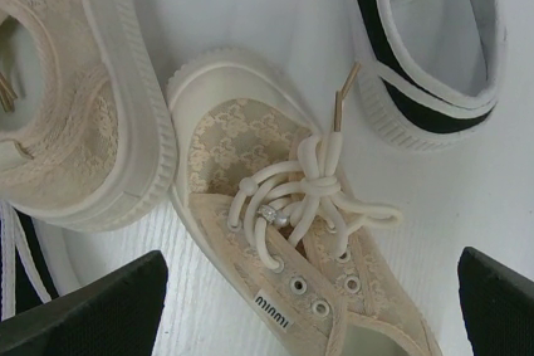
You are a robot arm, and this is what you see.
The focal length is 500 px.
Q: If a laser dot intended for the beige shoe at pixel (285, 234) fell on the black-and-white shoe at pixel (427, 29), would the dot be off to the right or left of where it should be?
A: right
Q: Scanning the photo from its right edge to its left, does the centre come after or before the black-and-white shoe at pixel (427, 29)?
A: after
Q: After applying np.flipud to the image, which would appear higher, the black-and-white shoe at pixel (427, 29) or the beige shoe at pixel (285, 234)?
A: the beige shoe
